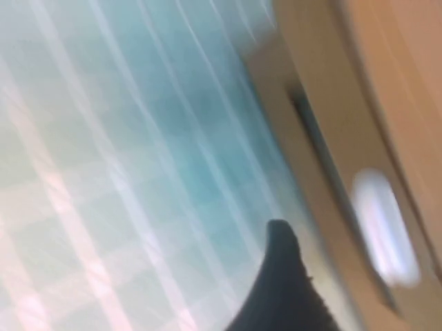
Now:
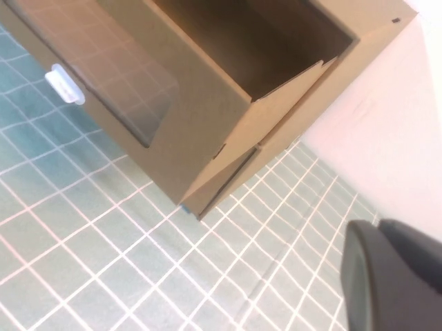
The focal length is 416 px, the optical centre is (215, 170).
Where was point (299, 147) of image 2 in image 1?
out of view
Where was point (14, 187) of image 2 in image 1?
[170, 278]
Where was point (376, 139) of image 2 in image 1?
out of view
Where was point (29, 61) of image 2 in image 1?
[221, 55]
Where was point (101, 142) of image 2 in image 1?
[282, 211]
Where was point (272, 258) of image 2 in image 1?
out of view
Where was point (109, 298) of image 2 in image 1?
out of view
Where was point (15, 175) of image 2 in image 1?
[175, 254]
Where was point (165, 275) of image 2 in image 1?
out of view
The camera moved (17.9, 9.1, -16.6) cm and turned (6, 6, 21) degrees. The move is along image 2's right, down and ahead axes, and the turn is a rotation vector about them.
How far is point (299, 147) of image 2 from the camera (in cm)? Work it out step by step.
In image 1: out of view, so can't triangulate
Depth by eye: about 76.8 cm
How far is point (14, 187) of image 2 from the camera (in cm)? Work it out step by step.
In image 1: (170, 278)
Lens distortion: small
With the camera's turn undone = (170, 278) rotated by (-6, -6, -21) degrees = (176, 344)
Parallax in x = 176 - 14 = 162 px
Pixels from centre = 176 - 215 = -39 px
Depth = (focal length * move right - pixels from centre * move ahead) / parallax = (416 * 17.9 - (-39) * (-16.6)) / 162 = (7446.4 - 647.4) / 162 = 6799 / 162 = 42.0 cm
